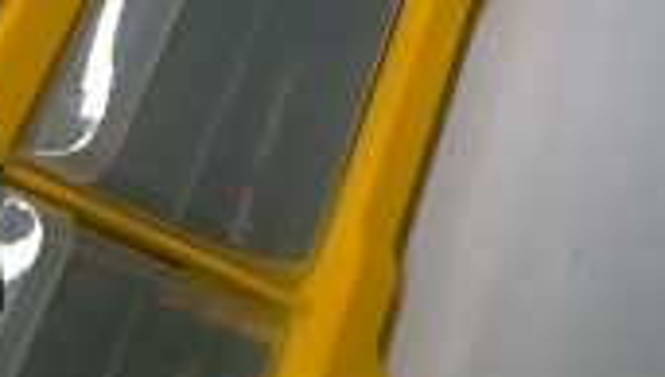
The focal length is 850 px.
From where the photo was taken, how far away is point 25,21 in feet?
0.50

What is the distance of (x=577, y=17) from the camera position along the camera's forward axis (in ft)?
0.71

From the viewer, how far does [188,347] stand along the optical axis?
0.19m

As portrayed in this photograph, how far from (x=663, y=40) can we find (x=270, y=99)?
0.09 m

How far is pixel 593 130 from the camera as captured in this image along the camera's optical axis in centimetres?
20.2

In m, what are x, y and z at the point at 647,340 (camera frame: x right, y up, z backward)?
(0.064, -0.030, -0.175)

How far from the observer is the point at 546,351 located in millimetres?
189

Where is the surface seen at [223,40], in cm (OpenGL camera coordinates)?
(-2.5, 3.4, -19.2)

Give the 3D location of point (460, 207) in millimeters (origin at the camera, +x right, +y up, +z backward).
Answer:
(33, -5, -220)

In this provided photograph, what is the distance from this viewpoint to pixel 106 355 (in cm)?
17.8

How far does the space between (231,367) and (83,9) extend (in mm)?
89

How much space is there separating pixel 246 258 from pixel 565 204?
7.5 cm

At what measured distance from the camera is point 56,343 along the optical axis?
0.555 ft

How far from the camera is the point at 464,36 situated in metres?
0.24

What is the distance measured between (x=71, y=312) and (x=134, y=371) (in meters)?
0.02

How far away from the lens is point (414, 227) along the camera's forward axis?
9.00 inches

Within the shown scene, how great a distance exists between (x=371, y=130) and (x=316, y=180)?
0.066 ft
